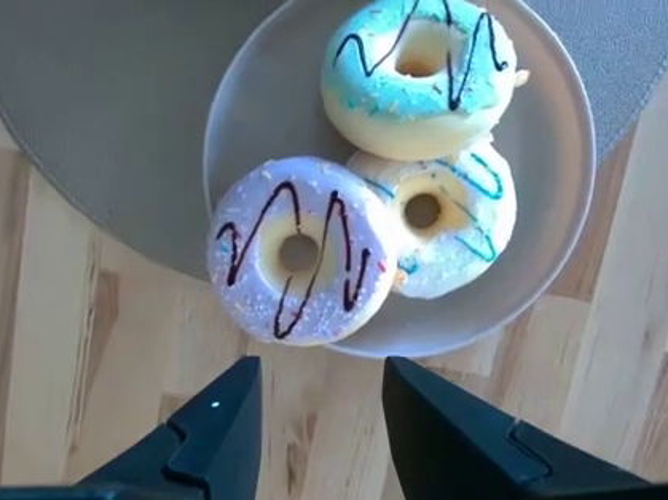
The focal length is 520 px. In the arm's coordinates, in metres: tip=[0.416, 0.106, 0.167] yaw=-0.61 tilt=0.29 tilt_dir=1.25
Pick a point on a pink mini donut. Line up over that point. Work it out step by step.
Pink mini donut: pixel (302, 252)
Where the gripper would land: (326, 312)
Offset right in the picture ≈ -0.011 m
Offset up in the picture ≈ 0.026 m
Picture right, in the arm's axes = (cos(yaw), sin(yaw)) = (cos(-0.61), sin(-0.61)) = (0.820, -0.573)
Picture up, in the arm's axes = (-sin(yaw), cos(yaw)) = (0.573, 0.820)
Move = offset right × picture right + offset up × picture up = -0.011 × (0.820, -0.573) + 0.026 × (0.573, 0.820) = (0.006, 0.028) m
New position = tip + move = (0.416, 0.106) + (0.006, 0.028) = (0.422, 0.134) m
Length of the move = √(0.006² + 0.028²) = 0.029 m
Lined up to begin with (within 0.02 m)? 0.029 ≥ 0.02, so no
